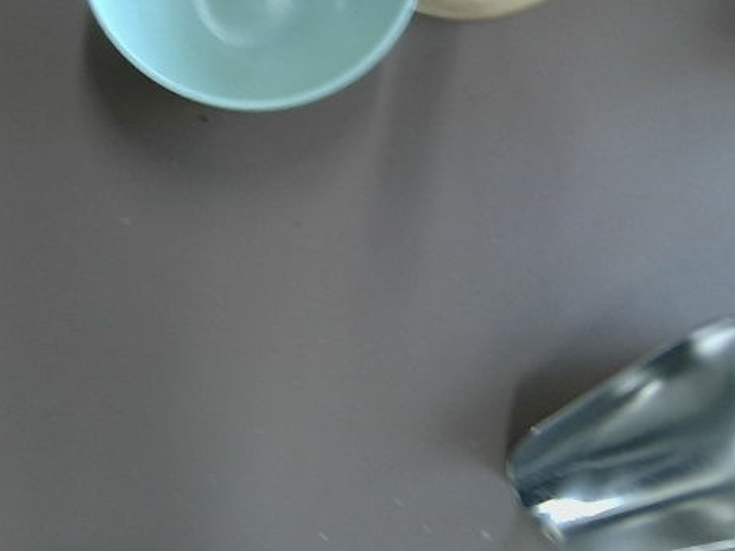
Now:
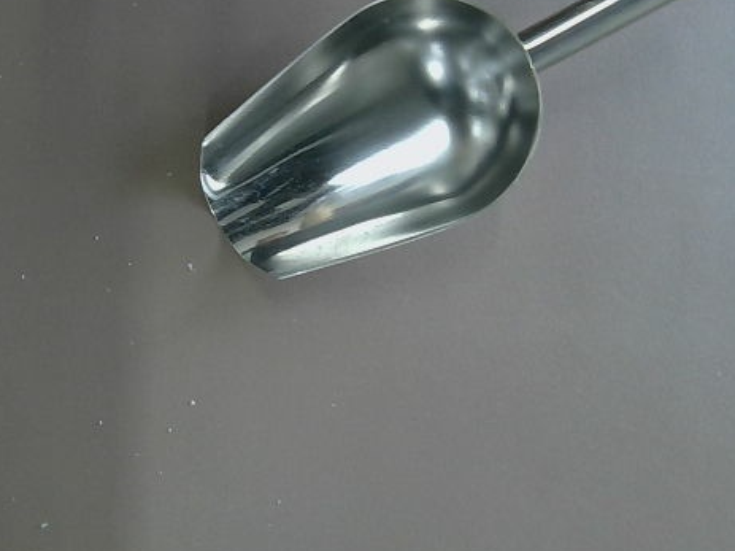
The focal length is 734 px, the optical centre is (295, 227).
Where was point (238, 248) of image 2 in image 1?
[545, 532]
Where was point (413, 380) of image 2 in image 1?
out of view
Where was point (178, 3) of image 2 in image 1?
[493, 282]
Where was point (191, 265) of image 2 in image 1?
[484, 536]
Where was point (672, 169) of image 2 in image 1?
out of view
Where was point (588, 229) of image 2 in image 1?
out of view
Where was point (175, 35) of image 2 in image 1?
[488, 312]
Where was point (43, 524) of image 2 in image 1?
out of view
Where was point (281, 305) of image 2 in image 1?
out of view
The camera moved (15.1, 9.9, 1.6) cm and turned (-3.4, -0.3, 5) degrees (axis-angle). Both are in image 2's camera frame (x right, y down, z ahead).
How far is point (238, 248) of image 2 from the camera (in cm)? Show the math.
Match in image 1: (545, 532)
Lens distortion: small
Without the rotation = (545, 532) rotated by (3.4, 0.3, -5) degrees = (567, 460)
Parallax in x = 567 - 238 = 329 px
Pixels from centre = 567 - 295 = 272 px
Depth = (focal length × move right - pixels from centre × move ahead) / parallax = (734 × 15.1 - 272 × 1.6) / 329 = (11083.4 - 435.2) / 329 = 10648.2 / 329 = 32.4 cm
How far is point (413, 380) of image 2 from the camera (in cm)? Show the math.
Match in image 1: out of view, so can't triangulate
Depth by eye ≈ 34.7 cm
